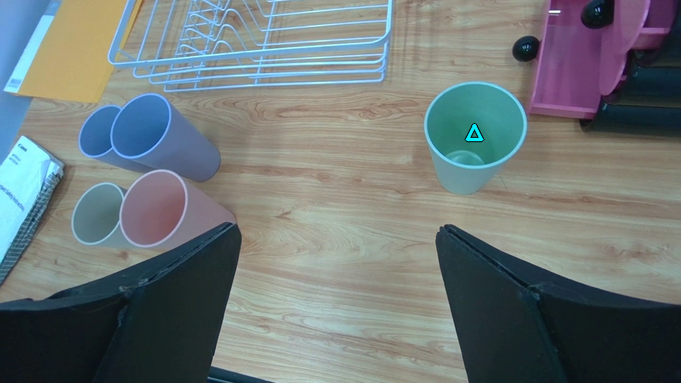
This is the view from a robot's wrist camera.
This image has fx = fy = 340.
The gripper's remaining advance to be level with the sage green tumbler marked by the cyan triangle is 218 mm.
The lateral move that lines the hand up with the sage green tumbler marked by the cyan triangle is 158 mm right.
